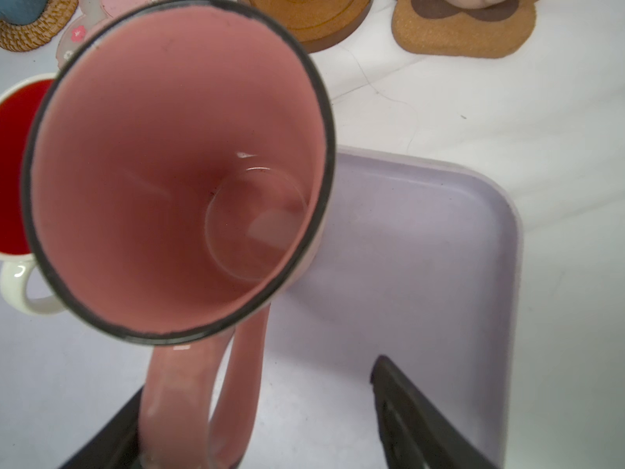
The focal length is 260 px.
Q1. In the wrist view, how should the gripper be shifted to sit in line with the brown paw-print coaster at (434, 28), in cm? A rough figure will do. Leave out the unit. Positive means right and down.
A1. (+12, -12)

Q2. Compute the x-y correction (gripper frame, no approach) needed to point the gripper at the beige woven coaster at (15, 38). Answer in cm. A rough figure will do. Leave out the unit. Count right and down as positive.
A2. (-24, -12)

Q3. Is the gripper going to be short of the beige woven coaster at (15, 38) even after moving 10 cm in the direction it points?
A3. yes

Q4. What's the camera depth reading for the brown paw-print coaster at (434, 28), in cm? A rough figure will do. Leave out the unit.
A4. 18

